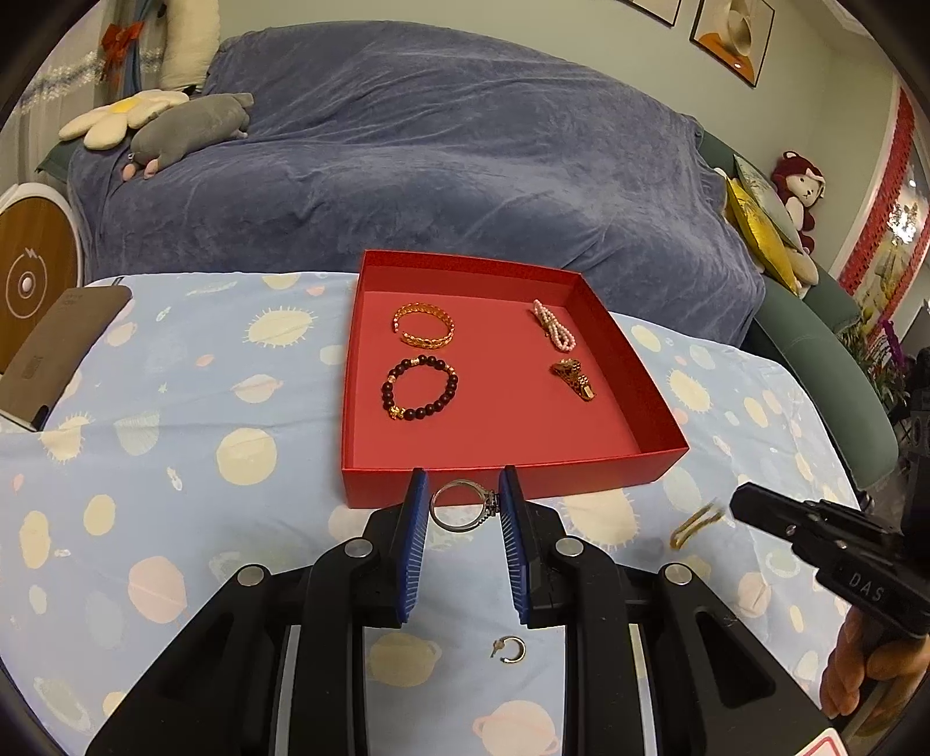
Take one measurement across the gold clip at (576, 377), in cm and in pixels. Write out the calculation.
True size ≈ 4.6 cm
Opposite edges: (558, 361), (595, 394)
Size in the image = √((595 - 558)² + (394 - 361)²) = 50 px
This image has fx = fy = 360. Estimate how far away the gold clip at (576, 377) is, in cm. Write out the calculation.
Depth = focal length × true size / size in the image = 360 × 4.6 / 50 = 33.1 cm
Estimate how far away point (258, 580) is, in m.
0.064
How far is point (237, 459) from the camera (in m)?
0.204
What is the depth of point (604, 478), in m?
0.234
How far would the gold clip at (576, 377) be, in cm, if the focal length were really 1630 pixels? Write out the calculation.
Depth = focal length × true size / size in the image = 1630 × 4.6 / 50 = 150.0 cm
